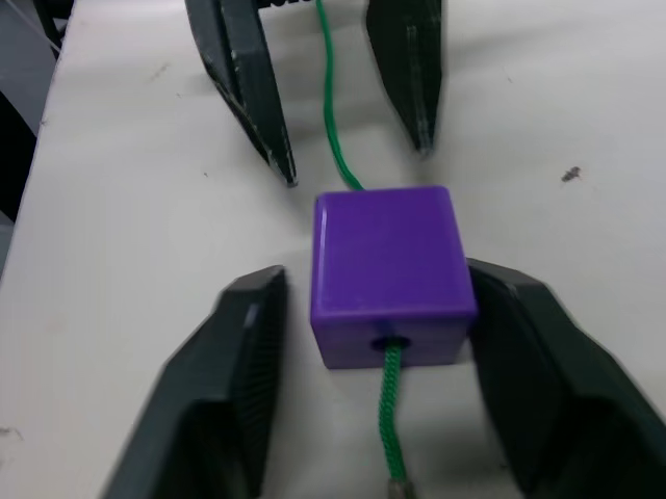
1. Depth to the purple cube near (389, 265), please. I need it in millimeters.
About 84 mm
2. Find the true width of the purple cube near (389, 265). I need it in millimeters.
About 32 mm
